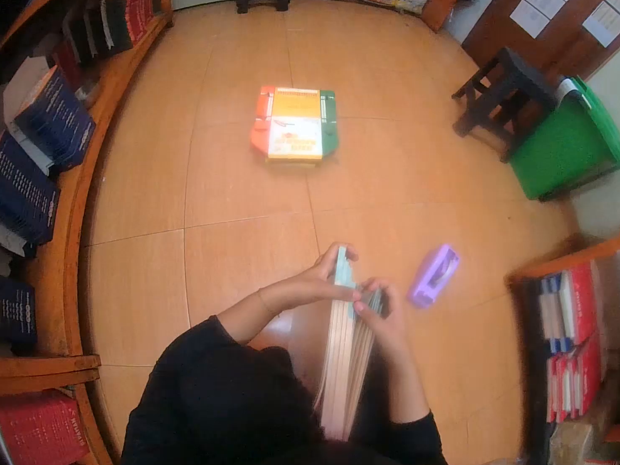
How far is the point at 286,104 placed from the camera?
0.85 m

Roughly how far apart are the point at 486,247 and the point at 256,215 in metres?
0.84

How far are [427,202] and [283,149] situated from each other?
1.780 feet

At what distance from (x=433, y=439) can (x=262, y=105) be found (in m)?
1.06

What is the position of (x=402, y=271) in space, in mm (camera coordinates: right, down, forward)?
(291, 123, 775)

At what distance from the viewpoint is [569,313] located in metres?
0.48

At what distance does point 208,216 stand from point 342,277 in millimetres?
519

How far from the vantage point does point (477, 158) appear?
0.97 m

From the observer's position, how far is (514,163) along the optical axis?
3.058ft

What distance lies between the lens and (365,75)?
1060 millimetres

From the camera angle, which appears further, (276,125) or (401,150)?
(401,150)

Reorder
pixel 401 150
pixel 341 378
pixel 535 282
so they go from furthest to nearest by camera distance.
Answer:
1. pixel 401 150
2. pixel 535 282
3. pixel 341 378

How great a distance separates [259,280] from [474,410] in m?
0.84

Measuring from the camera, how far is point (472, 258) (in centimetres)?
80.0

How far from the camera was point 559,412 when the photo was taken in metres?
0.40

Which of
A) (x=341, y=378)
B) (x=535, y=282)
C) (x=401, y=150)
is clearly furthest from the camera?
(x=401, y=150)

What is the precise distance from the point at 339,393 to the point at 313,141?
28.91 inches

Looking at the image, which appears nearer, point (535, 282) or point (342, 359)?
point (342, 359)

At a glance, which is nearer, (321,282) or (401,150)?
(321,282)

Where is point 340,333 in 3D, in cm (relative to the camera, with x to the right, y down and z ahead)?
(4.1, 14.5, 34.9)

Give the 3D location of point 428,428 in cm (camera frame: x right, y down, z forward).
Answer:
(19.5, 33.8, 31.3)

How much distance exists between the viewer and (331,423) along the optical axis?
0.30 m

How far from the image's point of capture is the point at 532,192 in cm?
90.2
